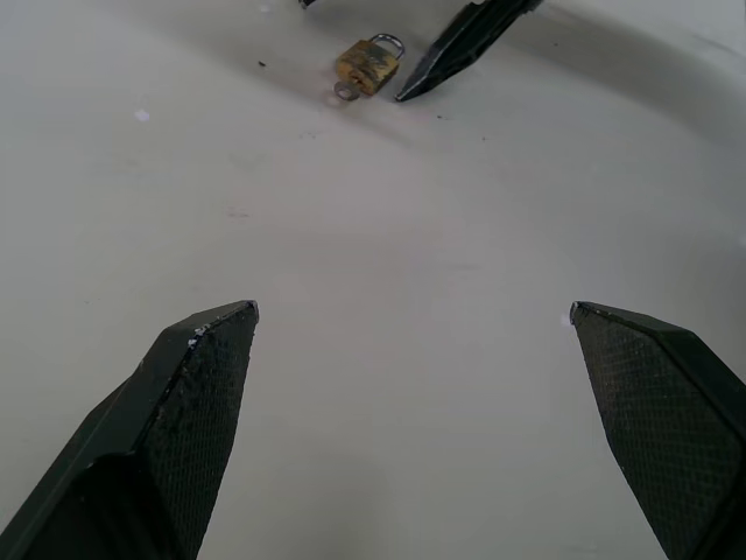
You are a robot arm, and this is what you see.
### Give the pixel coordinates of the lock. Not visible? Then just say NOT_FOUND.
(367, 67)

